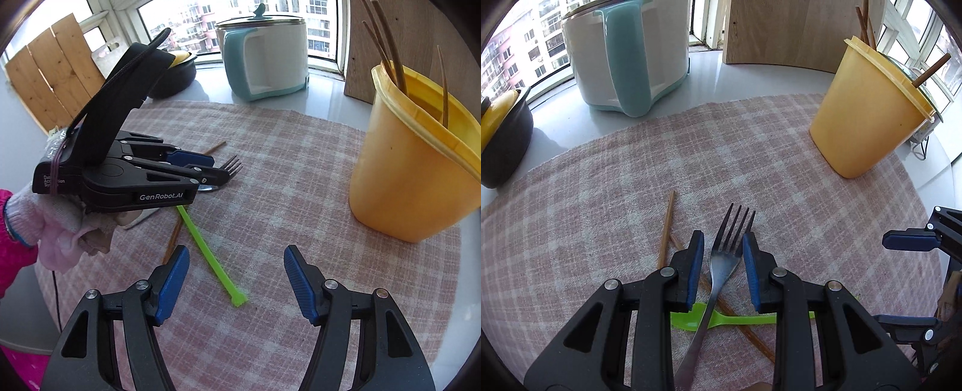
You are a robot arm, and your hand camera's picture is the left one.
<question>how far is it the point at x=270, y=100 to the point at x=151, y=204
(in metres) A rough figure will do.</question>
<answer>Best guess: 0.28 m.</answer>
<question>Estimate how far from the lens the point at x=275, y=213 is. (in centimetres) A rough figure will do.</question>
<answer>Close to 19 cm.</answer>
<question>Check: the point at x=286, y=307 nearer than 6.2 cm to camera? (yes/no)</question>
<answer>no</answer>
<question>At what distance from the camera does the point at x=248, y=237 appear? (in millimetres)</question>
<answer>I'd say 185 mm.</answer>
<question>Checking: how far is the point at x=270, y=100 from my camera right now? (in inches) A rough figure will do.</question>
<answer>I'd say 12 in.</answer>
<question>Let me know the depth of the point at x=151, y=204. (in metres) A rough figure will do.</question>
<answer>0.11 m.</answer>
